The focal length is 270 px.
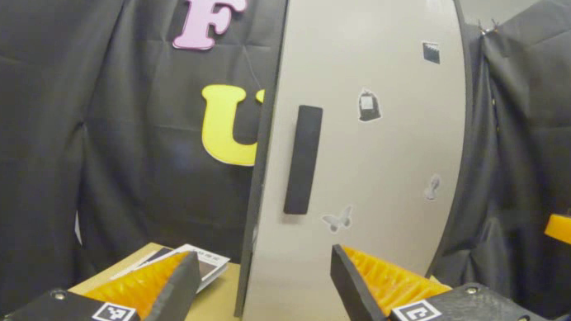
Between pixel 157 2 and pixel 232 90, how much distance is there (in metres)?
0.680

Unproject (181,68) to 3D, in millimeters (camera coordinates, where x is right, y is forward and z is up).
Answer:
(-433, 980, 433)

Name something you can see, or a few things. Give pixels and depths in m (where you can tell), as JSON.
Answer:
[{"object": "door", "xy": [374, 140], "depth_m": 0.425}, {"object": "cabinet", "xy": [266, 158]}, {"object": "handle", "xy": [302, 160], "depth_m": 0.406}]

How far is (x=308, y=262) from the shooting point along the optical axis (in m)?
0.446

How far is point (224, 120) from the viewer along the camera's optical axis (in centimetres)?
96.4

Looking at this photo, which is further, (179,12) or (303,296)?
(179,12)

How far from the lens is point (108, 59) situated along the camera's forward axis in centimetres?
91.8

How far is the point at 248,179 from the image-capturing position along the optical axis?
3.166ft

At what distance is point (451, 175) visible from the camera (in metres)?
0.458

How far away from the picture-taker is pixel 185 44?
985mm

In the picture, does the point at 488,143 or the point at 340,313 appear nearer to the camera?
the point at 340,313

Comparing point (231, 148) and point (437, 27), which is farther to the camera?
point (231, 148)

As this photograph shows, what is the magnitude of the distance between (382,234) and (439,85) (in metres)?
0.337

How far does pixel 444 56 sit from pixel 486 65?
2.858 feet

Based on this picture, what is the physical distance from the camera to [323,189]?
1.396 feet

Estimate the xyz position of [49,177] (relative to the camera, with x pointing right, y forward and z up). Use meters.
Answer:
(-0.926, 0.733, -0.120)

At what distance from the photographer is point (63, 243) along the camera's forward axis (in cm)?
78.6

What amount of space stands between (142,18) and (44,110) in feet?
2.192
